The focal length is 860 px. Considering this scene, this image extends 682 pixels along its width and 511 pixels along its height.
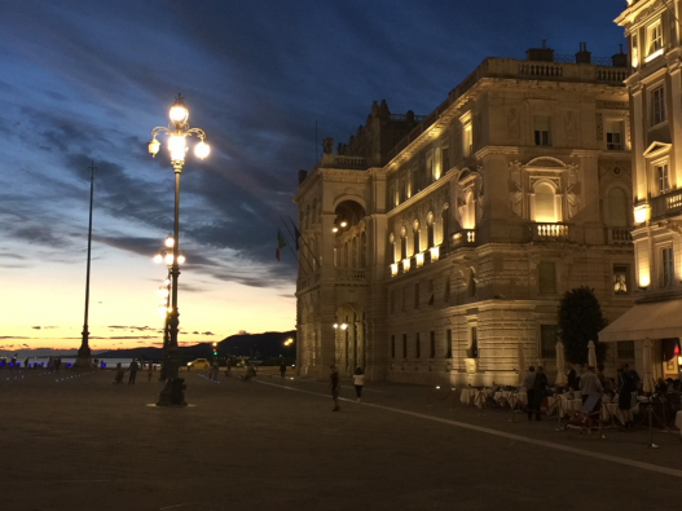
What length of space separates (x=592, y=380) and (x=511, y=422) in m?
2.89

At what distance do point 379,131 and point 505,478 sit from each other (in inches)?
2325

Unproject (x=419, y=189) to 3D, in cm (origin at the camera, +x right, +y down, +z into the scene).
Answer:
(541, -453, 5916)

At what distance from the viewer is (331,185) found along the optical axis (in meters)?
69.5

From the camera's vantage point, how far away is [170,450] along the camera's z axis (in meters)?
16.4

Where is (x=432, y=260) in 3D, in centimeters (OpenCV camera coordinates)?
(581, 32, 5457)

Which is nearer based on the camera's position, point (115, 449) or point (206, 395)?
point (115, 449)

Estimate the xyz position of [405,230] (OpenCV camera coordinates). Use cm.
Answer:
(468, -178, 6241)

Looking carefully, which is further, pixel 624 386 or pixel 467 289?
pixel 467 289

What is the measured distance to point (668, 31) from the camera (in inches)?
1328

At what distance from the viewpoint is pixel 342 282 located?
67.6 m

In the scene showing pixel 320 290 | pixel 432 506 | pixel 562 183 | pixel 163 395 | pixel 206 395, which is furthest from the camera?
pixel 320 290

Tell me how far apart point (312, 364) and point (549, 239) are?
31953 millimetres

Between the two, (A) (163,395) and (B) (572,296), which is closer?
(A) (163,395)

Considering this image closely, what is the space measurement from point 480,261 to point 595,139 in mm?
9169

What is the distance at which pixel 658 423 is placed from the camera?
77.4ft

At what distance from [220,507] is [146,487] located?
1.96 meters

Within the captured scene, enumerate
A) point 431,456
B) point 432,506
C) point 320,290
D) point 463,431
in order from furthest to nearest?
point 320,290 → point 463,431 → point 431,456 → point 432,506

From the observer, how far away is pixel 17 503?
10.5 metres

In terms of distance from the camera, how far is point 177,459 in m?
15.1

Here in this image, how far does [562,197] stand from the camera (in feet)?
154

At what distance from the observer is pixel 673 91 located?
33.1 meters

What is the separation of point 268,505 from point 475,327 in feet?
126
